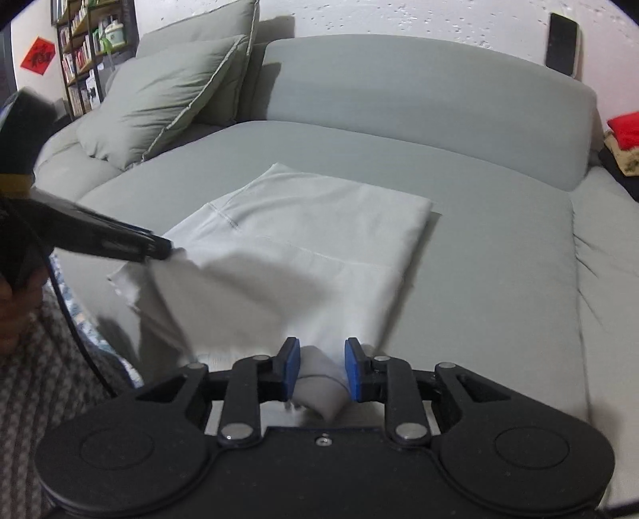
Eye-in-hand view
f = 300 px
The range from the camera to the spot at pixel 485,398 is 7.1 cm.
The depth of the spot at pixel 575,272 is 23.6 cm.
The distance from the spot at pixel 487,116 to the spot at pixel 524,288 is 41.0 cm.
